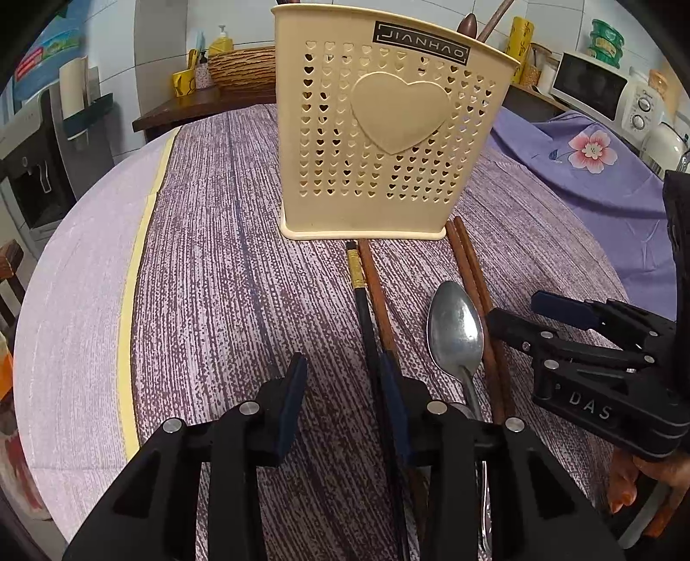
**Question:** Is the striped purple tablecloth near (240, 267) more than 3 in from where the picture was taken?
**Answer:** yes

**Question:** Depth of the cream utensil holder near (388, 142) from the viewer?
**Answer:** Somewhere near 5.3 in.

**Question:** Based on this photo, what's the distance between the striped purple tablecloth near (240, 267) and the metal spoon near (454, 329)?
**Answer:** Close to 5.4 in.

**Question:** Camera-to-brown chopstick near (375, 285) range?
**Answer:** The brown chopstick near (375, 285) sits about 6.5 in away.

**Question:** Distance from camera: which is greater, pixel (479, 273) or the black chopstick near (364, 311)?
**Answer:** pixel (479, 273)

**Question:** If you measured straight from the brown chopstick near (375, 285) to pixel (449, 198) with a ruler, what would you get?
**Answer:** My estimate is 3.4 in.

**Question:** Which is further into the scene, pixel (161, 205) or the metal spoon near (454, 329)?
**Answer:** Pixel (161, 205) is the more distant one.

